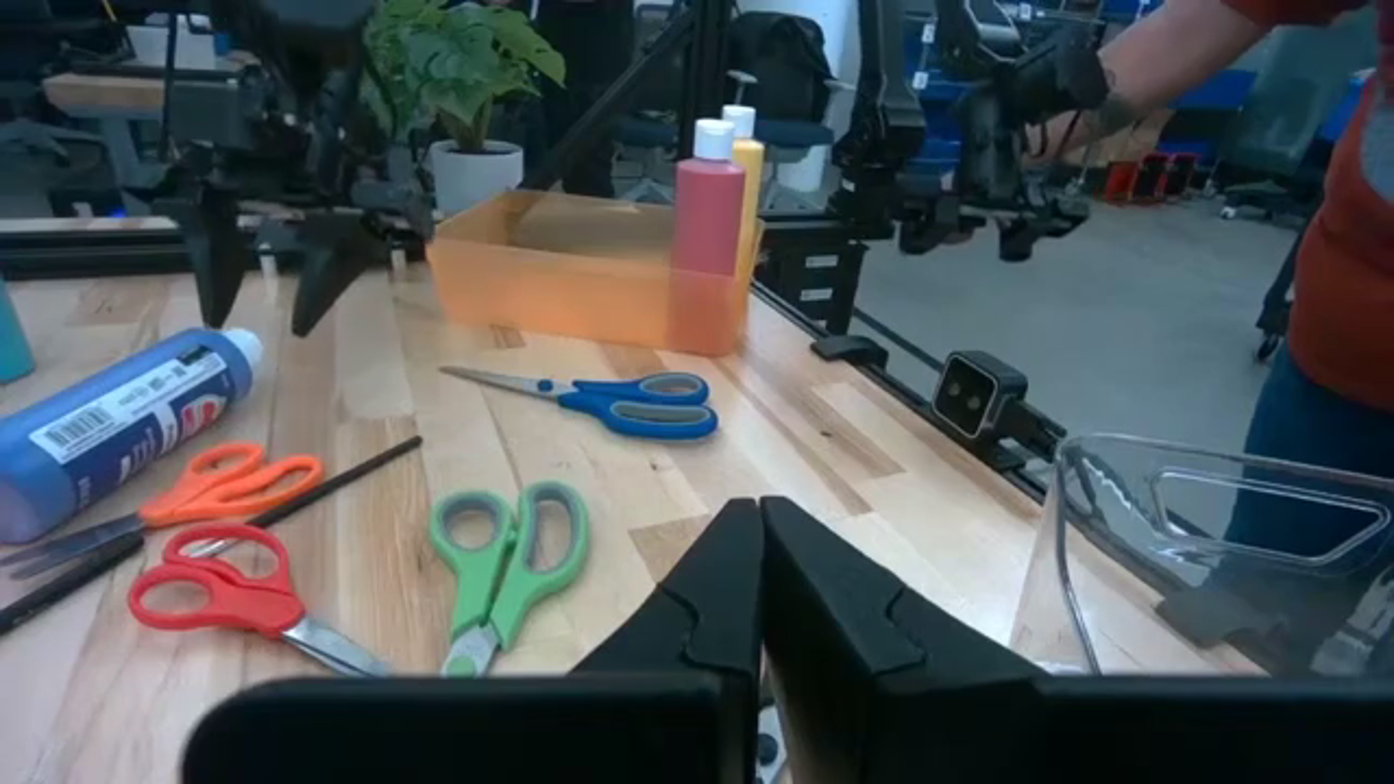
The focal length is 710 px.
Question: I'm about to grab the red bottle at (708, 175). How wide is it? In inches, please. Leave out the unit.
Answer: 1.8

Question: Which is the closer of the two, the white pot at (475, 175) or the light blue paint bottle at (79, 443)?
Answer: light blue paint bottle

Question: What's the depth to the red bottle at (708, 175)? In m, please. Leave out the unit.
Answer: 0.482

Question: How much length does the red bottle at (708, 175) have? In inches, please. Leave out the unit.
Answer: 4.0

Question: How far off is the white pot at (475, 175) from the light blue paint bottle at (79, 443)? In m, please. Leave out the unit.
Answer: 0.491

